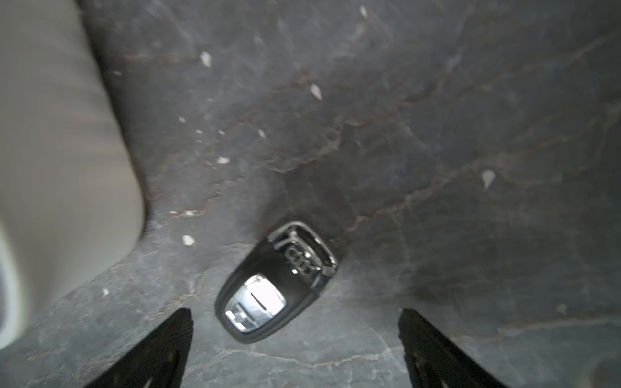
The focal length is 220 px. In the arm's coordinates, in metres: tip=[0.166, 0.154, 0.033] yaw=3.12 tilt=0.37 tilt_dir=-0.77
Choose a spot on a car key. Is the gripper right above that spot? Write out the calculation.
Car key: pixel (285, 272)
Spot straight below the gripper: (307, 299)
Offset right in the picture ≈ -0.011 m
Offset up in the picture ≈ 0.013 m
Picture right, in the arm's axes = (cos(yaw), sin(yaw)) = (cos(3.12), sin(3.12)) = (-1.000, 0.022)
Picture up, in the arm's axes = (-sin(yaw), cos(yaw)) = (-0.022, -1.000)
Move = offset right · picture right + offset up · picture up = -0.011 · (-1.000, 0.022) + 0.013 · (-0.022, -1.000) = (0.011, -0.013) m
Goal = tip + move = (0.166, 0.154) + (0.011, -0.013) = (0.177, 0.141) m
Length of the move = √(0.011² + (-0.013)²) = 0.017 m
Lined up (within 0.02 m)? 0.017 < 0.02, so yes
